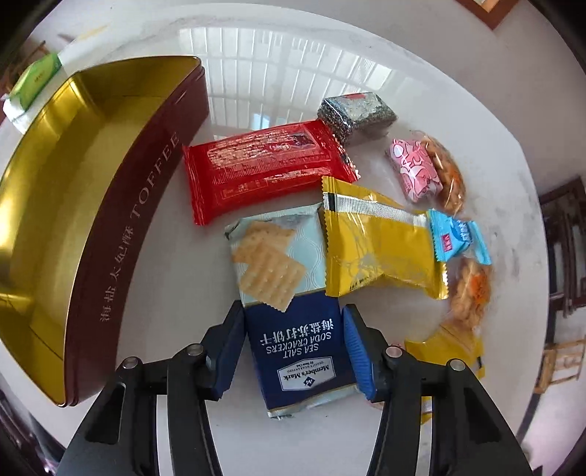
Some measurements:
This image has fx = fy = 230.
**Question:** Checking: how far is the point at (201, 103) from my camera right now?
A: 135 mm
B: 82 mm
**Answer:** A: 135 mm

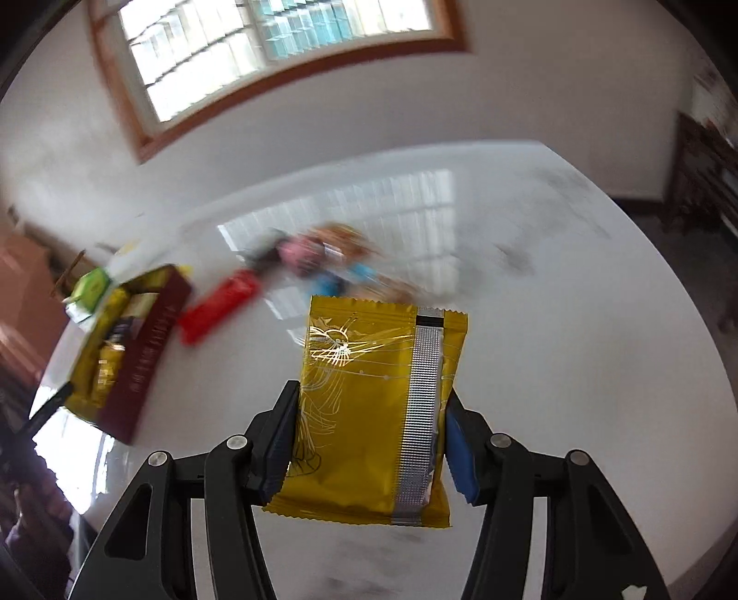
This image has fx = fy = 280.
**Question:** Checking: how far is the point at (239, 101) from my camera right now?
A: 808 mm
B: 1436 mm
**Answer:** A: 808 mm

